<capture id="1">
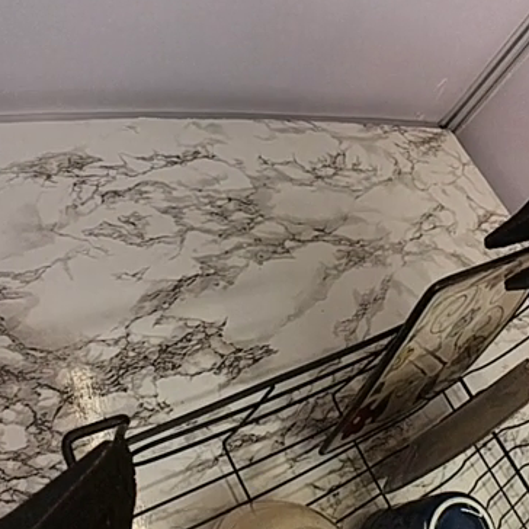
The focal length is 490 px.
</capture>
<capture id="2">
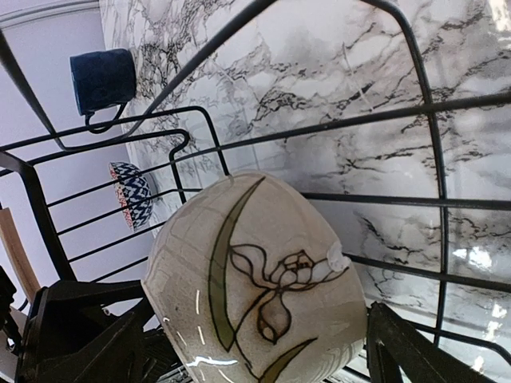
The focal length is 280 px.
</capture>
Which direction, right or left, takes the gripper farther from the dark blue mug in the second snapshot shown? Right.
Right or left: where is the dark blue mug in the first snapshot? Right.
